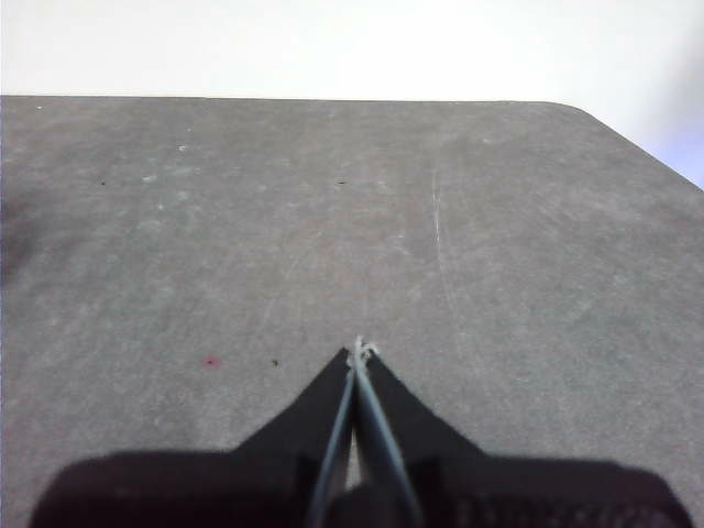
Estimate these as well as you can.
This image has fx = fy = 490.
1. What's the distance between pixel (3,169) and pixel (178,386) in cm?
37.1
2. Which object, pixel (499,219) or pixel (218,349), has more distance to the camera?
pixel (499,219)
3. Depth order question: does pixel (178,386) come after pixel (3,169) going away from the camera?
nope
